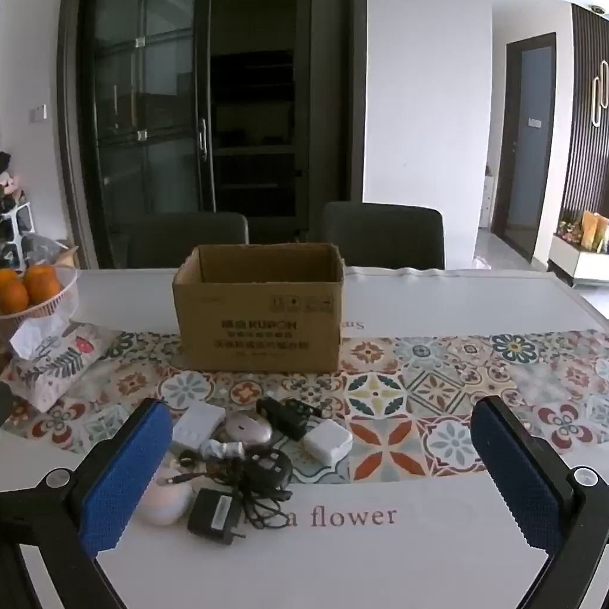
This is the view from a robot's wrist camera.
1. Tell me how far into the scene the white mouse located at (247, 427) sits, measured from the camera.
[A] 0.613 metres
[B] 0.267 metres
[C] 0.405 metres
C
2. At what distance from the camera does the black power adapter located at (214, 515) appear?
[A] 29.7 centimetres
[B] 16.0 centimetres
A
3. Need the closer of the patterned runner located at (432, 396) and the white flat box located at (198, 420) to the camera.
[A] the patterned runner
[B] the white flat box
B
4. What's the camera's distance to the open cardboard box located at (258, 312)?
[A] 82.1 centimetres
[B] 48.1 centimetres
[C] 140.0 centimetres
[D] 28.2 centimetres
B
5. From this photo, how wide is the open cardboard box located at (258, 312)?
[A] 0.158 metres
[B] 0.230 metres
B
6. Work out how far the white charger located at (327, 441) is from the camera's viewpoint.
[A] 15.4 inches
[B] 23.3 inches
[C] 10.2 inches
A
